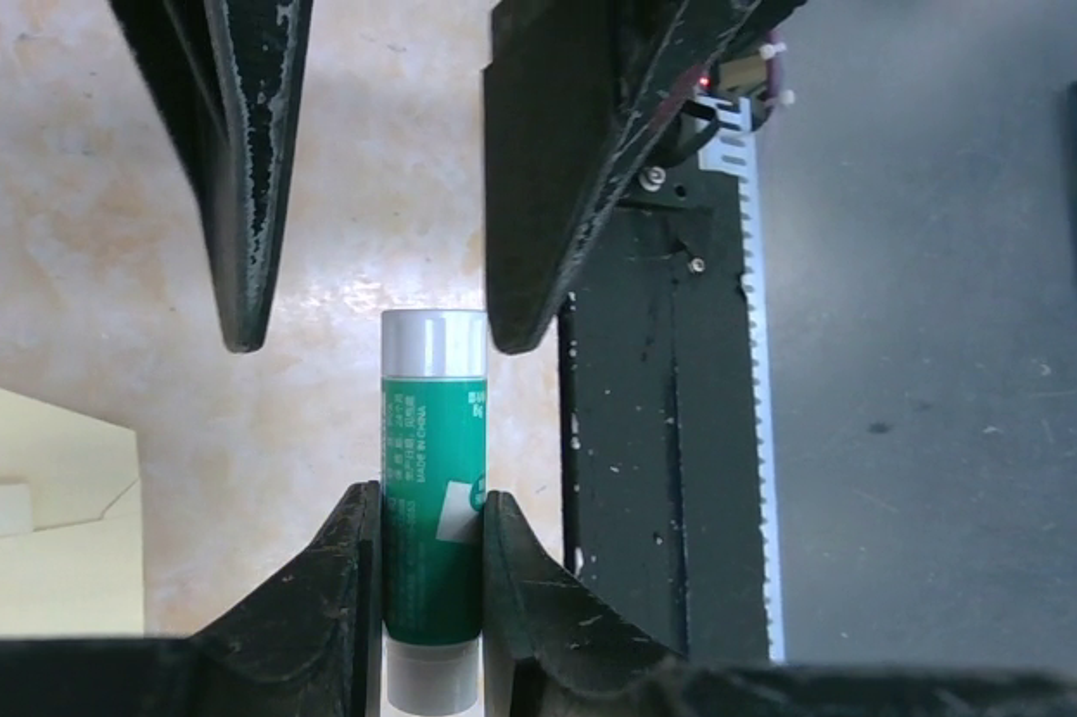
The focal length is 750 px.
the green label near (433, 406), width
I need it in mm. -> 17
Please tell me how long the green label near (433, 406) is. I need it in mm. -> 47
the depth at the green glue stick near (433, 341), in mm? -> 128
